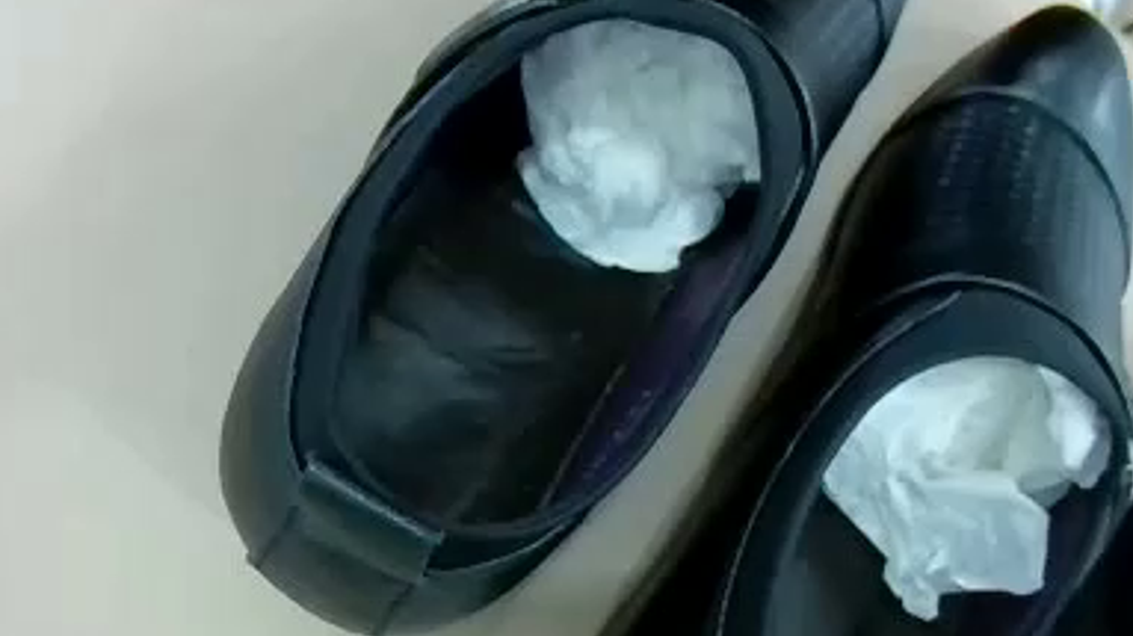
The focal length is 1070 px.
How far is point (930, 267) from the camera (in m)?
0.220
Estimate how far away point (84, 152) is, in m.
0.258
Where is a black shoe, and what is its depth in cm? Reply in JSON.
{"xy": [451, 386], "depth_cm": 23.1}
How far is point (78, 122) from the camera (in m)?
0.259
